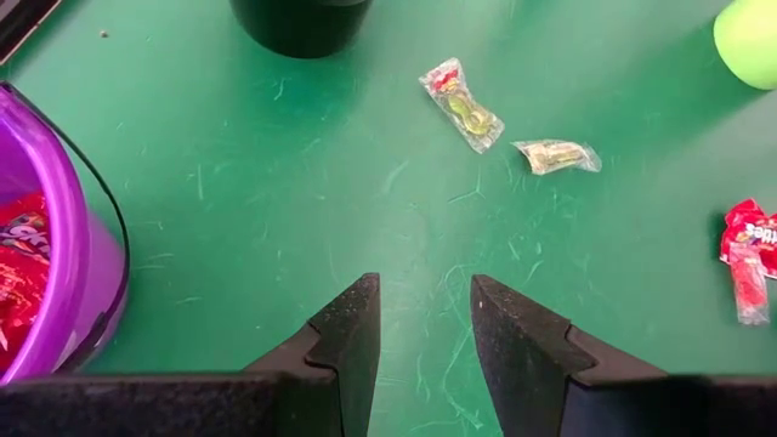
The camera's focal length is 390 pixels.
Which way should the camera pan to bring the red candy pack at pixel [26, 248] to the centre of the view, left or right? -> left
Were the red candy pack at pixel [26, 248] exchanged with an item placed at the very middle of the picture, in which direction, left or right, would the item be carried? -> left
